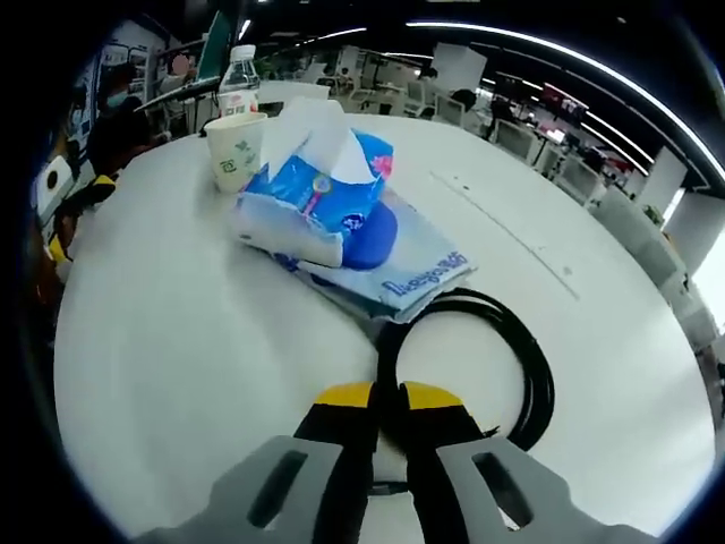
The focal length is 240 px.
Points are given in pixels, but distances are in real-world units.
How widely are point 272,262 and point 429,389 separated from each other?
0.158 meters

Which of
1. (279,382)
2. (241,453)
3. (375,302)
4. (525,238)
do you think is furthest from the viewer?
(525,238)

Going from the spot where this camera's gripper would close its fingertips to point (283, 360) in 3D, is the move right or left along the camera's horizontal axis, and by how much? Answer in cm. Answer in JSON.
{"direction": "left", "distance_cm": 7.5}

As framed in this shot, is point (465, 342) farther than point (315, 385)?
Yes

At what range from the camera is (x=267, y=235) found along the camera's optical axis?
0.558 feet

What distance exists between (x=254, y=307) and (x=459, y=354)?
0.519 ft

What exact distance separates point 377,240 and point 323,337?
83 millimetres

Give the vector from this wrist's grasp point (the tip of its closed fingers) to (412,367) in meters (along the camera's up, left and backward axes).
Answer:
(-0.008, -0.010, -0.030)

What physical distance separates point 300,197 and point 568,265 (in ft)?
1.492

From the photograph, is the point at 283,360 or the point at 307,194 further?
the point at 307,194

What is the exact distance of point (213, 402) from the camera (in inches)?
4.07

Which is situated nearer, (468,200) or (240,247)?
(240,247)

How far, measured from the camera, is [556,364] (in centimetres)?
19.0

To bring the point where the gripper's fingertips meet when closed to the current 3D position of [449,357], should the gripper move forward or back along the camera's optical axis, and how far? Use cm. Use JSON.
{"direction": "forward", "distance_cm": 4.2}

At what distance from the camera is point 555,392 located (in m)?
0.166

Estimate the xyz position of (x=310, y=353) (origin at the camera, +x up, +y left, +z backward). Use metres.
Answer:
(-0.051, 0.047, -0.148)

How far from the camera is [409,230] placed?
0.220m

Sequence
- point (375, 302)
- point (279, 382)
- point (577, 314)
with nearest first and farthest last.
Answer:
point (279, 382)
point (375, 302)
point (577, 314)

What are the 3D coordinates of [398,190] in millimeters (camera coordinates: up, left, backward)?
(125, -23, -341)

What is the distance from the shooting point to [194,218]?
20.0cm

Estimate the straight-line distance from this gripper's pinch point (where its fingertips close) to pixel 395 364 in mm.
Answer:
17

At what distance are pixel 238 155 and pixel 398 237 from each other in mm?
201

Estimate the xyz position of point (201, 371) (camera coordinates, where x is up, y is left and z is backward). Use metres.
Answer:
(-0.061, 0.116, -0.113)

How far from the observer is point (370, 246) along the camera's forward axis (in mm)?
181

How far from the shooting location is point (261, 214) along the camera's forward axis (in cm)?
16.0

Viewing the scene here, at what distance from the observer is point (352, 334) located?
0.166 metres

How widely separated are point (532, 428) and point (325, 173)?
0.246 meters
